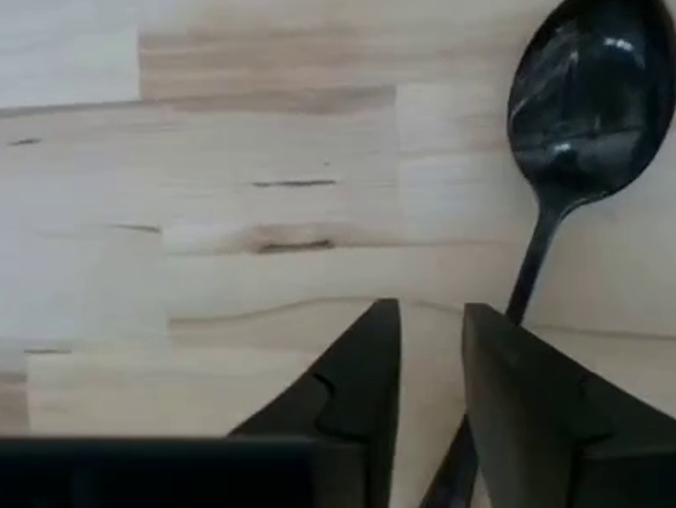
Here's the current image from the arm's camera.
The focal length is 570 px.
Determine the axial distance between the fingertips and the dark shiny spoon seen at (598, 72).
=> Approximately 5.7 centimeters.
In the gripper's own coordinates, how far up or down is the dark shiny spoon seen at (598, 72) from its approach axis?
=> 4.2 centimeters up.
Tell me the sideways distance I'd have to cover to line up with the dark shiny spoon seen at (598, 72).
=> 4.7 centimeters right.
